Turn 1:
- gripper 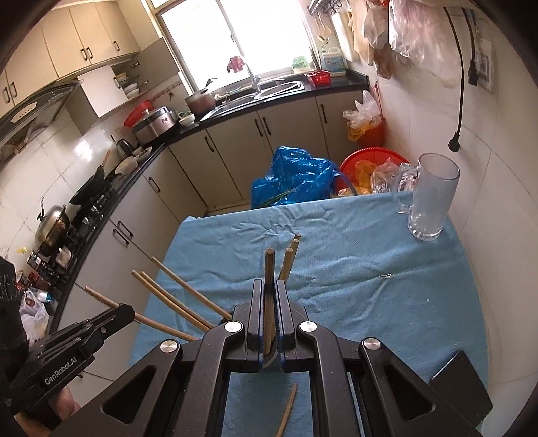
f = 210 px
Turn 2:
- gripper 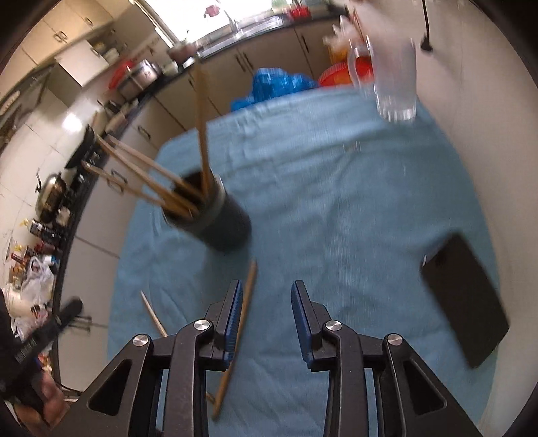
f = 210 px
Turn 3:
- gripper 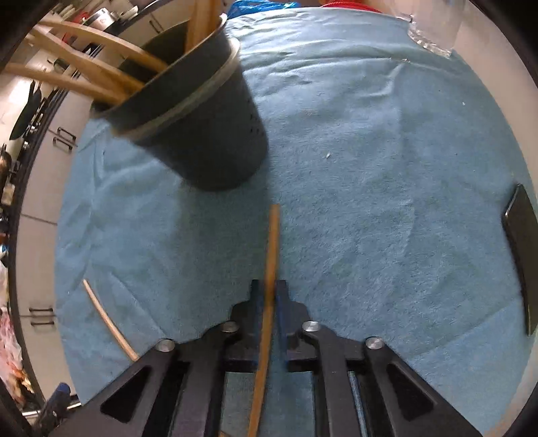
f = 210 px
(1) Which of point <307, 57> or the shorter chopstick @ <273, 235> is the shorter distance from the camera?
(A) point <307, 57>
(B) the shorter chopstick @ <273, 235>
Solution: (B)
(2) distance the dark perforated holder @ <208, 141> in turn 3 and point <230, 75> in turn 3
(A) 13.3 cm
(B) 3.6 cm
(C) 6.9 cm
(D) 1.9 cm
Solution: (B)
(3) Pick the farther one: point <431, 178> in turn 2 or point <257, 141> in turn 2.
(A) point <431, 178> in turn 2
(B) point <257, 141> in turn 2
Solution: (B)
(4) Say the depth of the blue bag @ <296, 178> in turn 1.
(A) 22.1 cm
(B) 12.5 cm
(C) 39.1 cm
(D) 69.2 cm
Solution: (D)
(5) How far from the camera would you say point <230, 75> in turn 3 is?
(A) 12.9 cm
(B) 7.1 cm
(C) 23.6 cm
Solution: (B)
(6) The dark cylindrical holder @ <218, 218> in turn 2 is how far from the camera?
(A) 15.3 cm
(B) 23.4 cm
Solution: (B)
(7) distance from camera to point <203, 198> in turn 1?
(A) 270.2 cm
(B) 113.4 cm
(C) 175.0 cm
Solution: (C)
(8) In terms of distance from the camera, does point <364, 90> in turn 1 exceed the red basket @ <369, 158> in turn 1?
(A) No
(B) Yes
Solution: (B)
